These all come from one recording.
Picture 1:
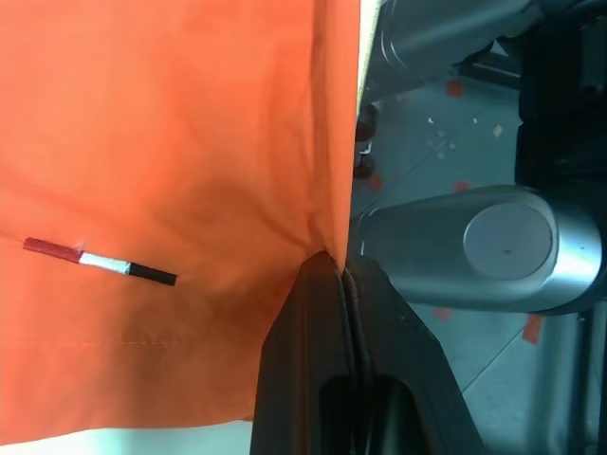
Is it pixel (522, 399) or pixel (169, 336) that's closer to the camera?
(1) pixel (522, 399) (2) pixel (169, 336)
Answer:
2
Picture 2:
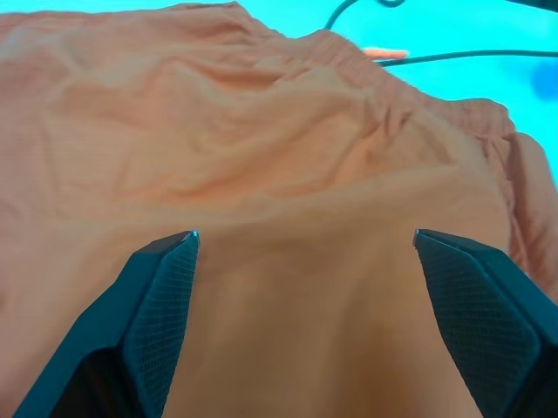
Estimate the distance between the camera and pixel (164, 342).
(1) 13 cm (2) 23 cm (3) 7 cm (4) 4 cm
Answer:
3
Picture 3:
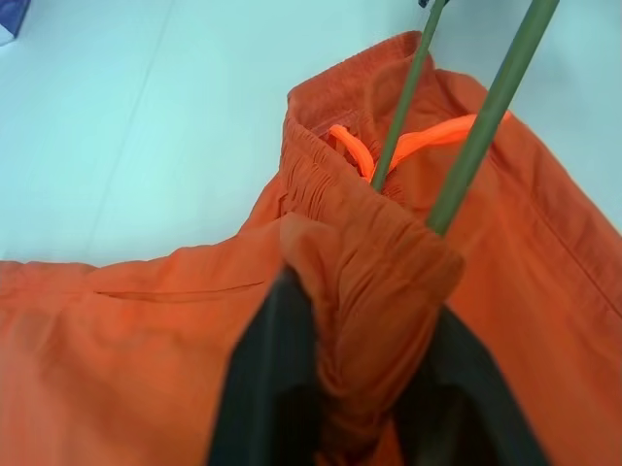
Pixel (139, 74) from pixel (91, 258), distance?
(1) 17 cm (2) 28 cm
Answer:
1
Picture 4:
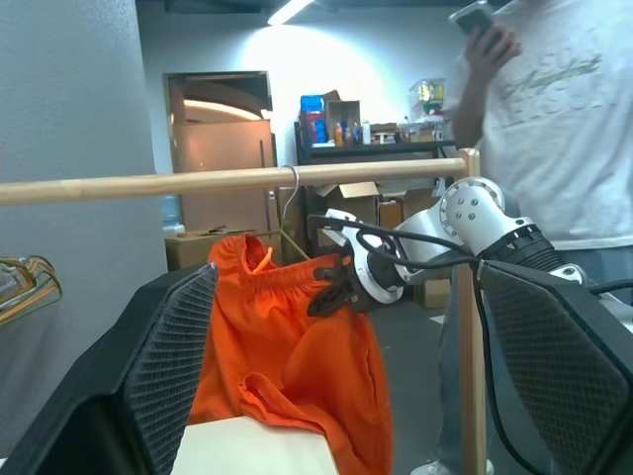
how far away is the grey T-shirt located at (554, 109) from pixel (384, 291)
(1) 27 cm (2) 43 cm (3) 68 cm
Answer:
3
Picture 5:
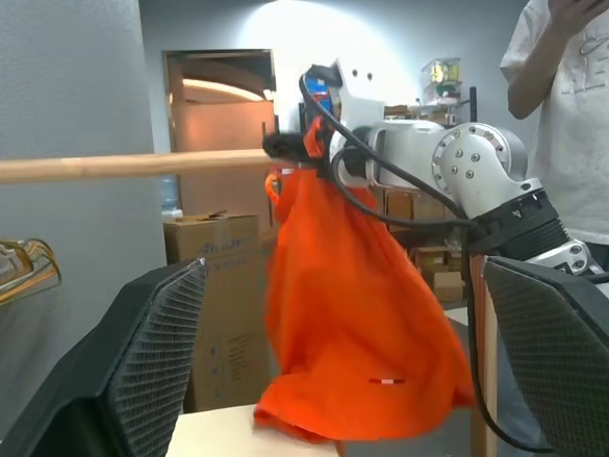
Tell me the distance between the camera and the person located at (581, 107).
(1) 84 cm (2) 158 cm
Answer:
1
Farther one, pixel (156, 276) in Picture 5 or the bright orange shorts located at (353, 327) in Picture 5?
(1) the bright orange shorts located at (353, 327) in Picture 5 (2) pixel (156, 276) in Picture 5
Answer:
1
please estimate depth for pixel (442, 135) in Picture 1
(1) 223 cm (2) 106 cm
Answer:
2
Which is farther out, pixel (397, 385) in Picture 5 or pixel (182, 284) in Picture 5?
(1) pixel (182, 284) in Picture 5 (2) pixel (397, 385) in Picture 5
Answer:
2
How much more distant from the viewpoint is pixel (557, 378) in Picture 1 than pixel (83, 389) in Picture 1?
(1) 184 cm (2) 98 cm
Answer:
2
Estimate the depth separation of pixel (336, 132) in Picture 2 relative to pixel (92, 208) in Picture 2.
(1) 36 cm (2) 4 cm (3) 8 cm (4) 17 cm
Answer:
2
